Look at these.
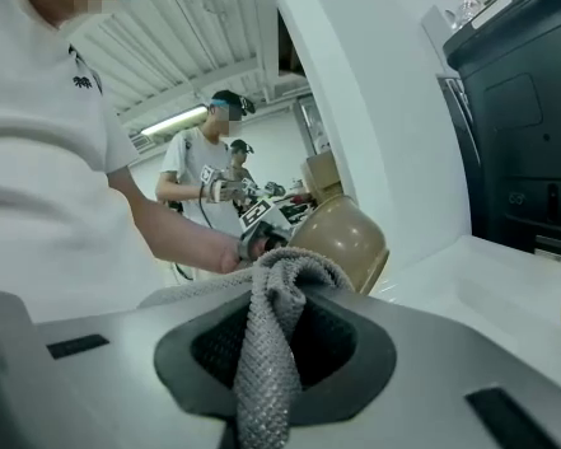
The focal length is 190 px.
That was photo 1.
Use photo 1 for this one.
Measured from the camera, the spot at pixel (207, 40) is 1.45 metres away.
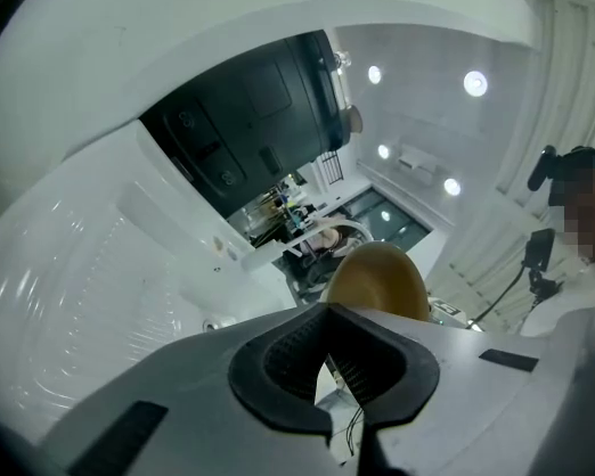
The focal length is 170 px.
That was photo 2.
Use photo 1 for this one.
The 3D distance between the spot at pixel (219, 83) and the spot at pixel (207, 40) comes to 0.70 metres.
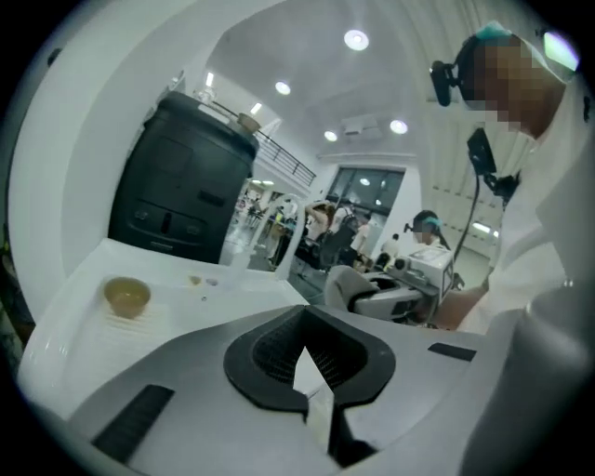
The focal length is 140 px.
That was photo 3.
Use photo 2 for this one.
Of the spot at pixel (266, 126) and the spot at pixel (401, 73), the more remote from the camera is the spot at pixel (401, 73).
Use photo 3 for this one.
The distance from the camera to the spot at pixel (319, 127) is 4.61 metres.
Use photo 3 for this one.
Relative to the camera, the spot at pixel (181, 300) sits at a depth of 0.32 metres.
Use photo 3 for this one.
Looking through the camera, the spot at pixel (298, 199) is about 0.32 metres away.
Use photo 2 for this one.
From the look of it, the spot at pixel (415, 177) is 4.17 metres from the camera.
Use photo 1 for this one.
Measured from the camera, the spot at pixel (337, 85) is 0.41 metres away.
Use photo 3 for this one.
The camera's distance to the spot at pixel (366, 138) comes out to 4.00 metres.
